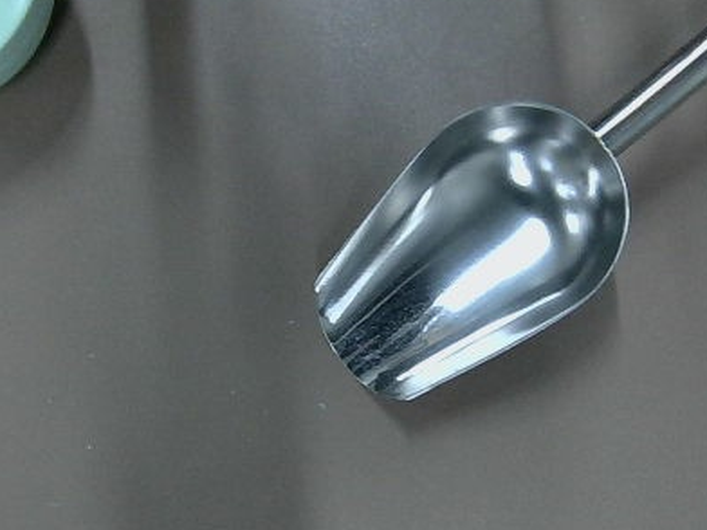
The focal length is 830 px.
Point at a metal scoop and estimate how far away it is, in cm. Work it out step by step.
Location: (496, 231)
Edge pixels: (497, 105), (624, 241)
Span in the image = sqrt((624 - 497)^2 + (241 - 105)^2) = 186 px
Real span ≈ 7.9 cm
Depth = focal length * real span / span in the image = 830 * 7.9 / 186 = 35.3 cm
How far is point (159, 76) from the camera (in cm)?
41.7
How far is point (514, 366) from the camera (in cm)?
38.8
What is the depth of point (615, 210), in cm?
34.7
